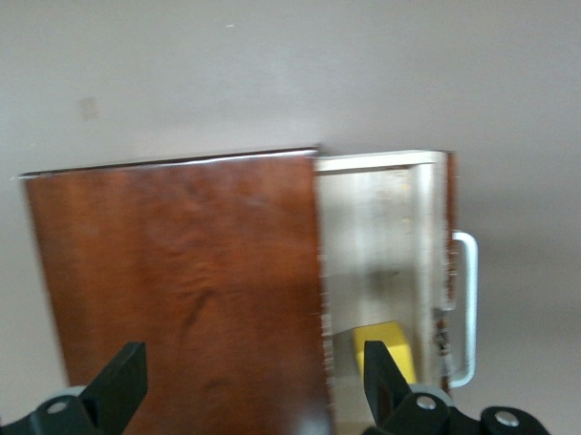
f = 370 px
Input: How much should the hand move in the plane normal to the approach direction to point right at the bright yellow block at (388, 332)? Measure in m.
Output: Right by 0.124 metres; down by 0.083 metres.
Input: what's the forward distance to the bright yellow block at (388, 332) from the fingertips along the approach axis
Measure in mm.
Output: 211 millimetres.
